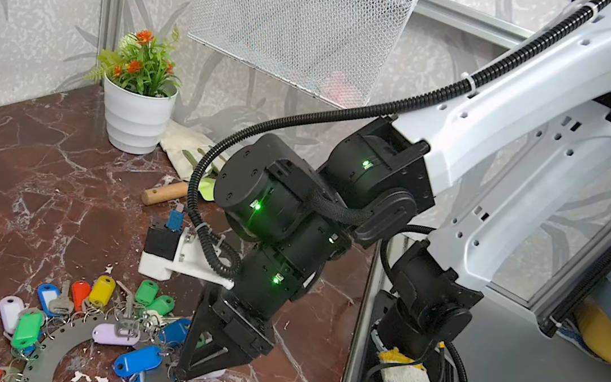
- Work out which of the spot at pixel x=228, y=286 and the spot at pixel x=525, y=377 is closer to the camera.
A: the spot at pixel x=228, y=286
B: the spot at pixel x=525, y=377
- A
- nearer the camera? the spot at pixel x=331, y=333 or the spot at pixel x=552, y=40
A: the spot at pixel x=331, y=333
B: the spot at pixel x=552, y=40
- B
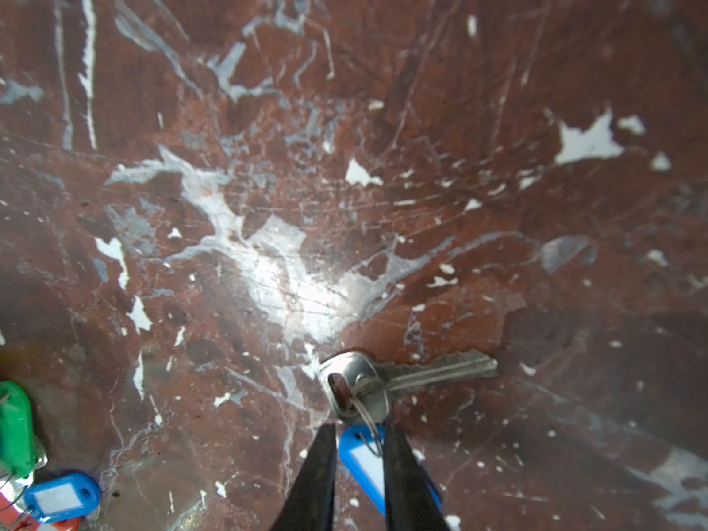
- nearer the camera? the blue tag located at x=365, y=463 or the spot at pixel x=370, y=225
A: the blue tag located at x=365, y=463
B: the spot at pixel x=370, y=225
- B
